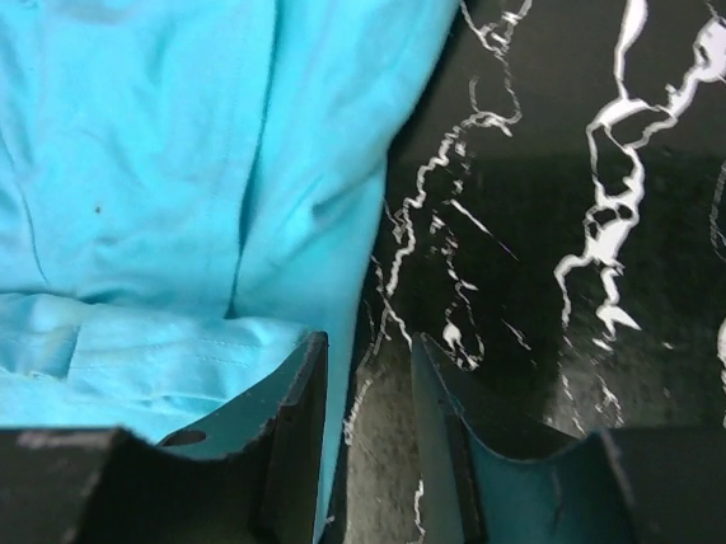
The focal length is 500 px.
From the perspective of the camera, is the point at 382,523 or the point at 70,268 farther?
the point at 70,268

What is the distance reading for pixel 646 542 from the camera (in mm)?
29

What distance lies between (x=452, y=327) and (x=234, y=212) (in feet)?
0.310

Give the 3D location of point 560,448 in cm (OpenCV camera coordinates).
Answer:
(2.8, 2.5, 6.9)

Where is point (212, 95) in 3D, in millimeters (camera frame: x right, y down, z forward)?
(-61, -72, 205)

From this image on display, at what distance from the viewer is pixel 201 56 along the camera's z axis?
0.207 m

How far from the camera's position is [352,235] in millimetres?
187

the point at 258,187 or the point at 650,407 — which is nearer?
the point at 650,407

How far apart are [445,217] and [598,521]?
0.158 meters

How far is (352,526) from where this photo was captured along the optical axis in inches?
7.61

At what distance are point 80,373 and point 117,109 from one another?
11.2 cm

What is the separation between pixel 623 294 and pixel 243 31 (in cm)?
17.7

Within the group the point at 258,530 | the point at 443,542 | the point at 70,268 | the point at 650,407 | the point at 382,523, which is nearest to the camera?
the point at 258,530

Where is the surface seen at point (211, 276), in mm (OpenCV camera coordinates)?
(-60, 2, 200)

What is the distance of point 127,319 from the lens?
0.596ft

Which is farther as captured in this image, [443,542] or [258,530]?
[443,542]

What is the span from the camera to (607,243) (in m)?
0.172

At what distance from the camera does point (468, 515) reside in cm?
6.3

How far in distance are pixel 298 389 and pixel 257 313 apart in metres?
0.101

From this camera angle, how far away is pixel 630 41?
0.172m

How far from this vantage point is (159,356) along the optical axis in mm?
173

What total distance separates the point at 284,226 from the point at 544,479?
0.155m

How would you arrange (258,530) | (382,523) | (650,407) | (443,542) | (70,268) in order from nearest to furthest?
(258,530)
(443,542)
(650,407)
(382,523)
(70,268)
